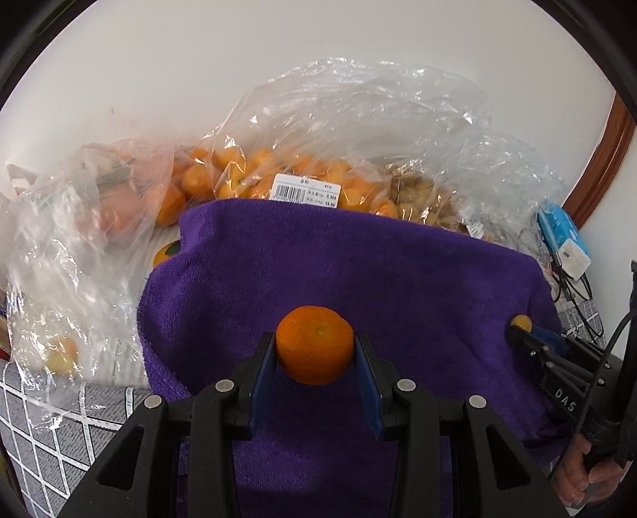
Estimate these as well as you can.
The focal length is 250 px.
distance from camera to the yellow fruit at (522, 321) (m): 0.16
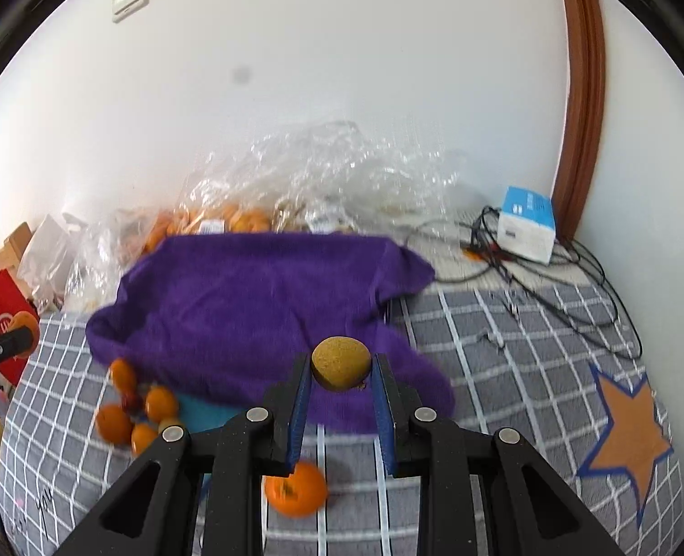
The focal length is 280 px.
distance from camera to the blue-white box at (527, 229) (m): 0.32
